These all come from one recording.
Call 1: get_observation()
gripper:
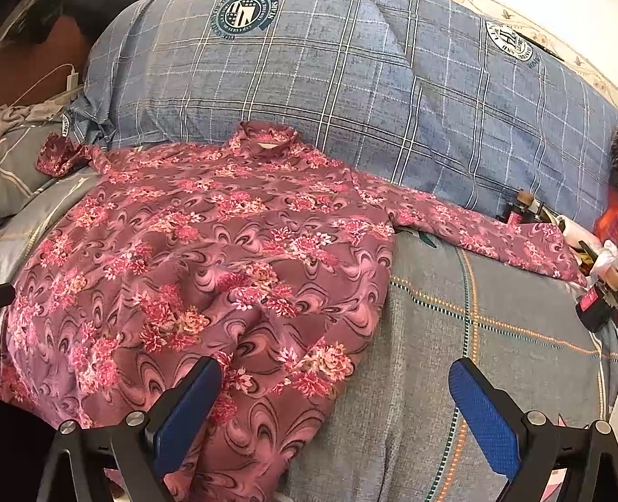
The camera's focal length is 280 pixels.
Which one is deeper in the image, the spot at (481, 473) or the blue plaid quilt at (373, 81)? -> Between the blue plaid quilt at (373, 81) and the spot at (481, 473), the more distant from the lens is the blue plaid quilt at (373, 81).
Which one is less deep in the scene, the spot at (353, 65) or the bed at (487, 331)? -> In the comparison between the spot at (353, 65) and the bed at (487, 331), the closer to the camera is the bed at (487, 331).
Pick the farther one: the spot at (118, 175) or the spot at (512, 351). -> Looking at the spot at (118, 175) and the spot at (512, 351), the one further back is the spot at (118, 175).
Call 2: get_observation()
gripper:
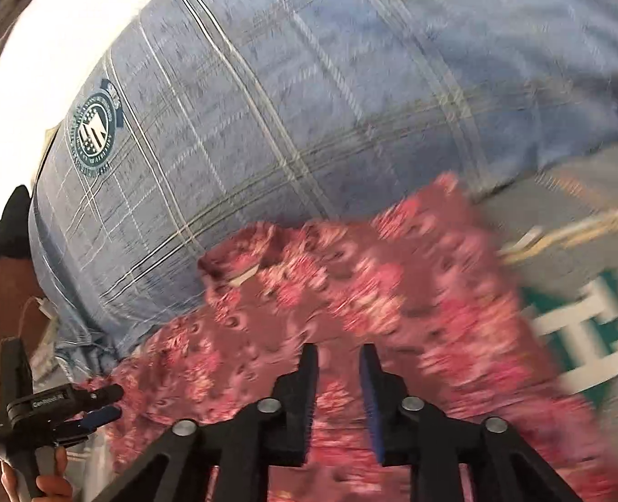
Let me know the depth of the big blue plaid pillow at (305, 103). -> The z-distance from the camera to the big blue plaid pillow at (305, 103) is 0.232 m.
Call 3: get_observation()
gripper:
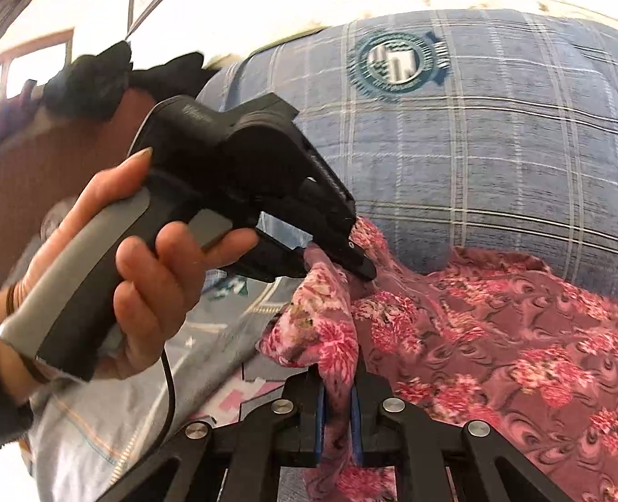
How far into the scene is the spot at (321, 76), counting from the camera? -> The range from the camera to the spot at (321, 76) is 0.362 m.
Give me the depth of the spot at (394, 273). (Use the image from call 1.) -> The estimated depth of the spot at (394, 273) from the camera is 0.255 m.
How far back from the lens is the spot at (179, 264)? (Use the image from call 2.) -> Seen from the camera, the spot at (179, 264) lies at a depth of 0.329 m.
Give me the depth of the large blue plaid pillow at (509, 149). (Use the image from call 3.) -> From the look of it, the large blue plaid pillow at (509, 149) is 0.238 m from the camera.
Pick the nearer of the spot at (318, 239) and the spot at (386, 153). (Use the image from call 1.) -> Of the spot at (318, 239) and the spot at (386, 153), the shallower in depth is the spot at (318, 239).
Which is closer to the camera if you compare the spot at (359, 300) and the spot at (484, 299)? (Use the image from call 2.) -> Between the spot at (359, 300) and the spot at (484, 299), the lens is nearest to the spot at (484, 299).
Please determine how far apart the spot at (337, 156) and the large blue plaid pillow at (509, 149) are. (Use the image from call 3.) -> Taking depth into account, the spot at (337, 156) and the large blue plaid pillow at (509, 149) are 0.221 m apart.
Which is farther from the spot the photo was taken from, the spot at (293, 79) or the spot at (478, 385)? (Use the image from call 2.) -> Between the spot at (293, 79) and the spot at (478, 385), the object deeper in the scene is the spot at (293, 79).
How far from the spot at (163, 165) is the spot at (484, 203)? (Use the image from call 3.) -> The direct distance between the spot at (484, 203) and the spot at (163, 165) works out to 0.302 m.
